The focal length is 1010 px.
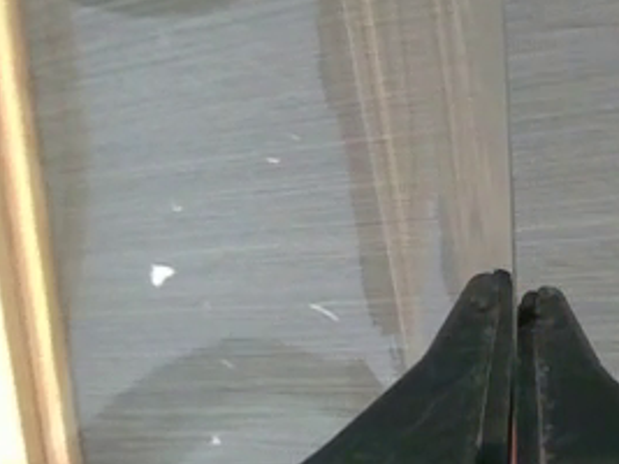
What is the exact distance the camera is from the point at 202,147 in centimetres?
33.2

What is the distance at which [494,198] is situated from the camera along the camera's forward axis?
279 mm

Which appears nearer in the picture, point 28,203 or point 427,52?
point 427,52

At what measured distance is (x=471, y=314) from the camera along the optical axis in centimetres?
12.5

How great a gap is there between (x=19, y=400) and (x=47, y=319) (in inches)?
1.29

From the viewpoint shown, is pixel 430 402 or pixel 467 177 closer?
pixel 430 402

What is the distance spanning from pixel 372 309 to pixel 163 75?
0.099m

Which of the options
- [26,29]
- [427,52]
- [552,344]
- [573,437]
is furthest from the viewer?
[26,29]

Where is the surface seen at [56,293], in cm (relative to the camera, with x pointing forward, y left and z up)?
(39.2, 8.8, -2.2)

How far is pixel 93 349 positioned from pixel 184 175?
0.088 metres

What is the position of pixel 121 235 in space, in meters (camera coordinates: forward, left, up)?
(0.365, 0.061, -0.001)

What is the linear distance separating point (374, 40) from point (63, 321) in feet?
0.578

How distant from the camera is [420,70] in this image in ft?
0.914

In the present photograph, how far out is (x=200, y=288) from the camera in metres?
0.354

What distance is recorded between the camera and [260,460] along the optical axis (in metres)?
0.366

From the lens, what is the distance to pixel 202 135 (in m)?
0.331

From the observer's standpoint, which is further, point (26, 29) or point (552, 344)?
point (26, 29)

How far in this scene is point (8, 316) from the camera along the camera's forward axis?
39.2 cm

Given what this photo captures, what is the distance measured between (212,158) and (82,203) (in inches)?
2.41

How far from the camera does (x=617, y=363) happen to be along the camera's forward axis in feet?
0.904

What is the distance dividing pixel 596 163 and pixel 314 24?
0.301 ft

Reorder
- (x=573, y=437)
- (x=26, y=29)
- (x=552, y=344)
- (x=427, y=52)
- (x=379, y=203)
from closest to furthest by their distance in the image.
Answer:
1. (x=573, y=437)
2. (x=552, y=344)
3. (x=427, y=52)
4. (x=379, y=203)
5. (x=26, y=29)

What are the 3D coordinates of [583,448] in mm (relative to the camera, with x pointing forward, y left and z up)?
(82, -23, -18)
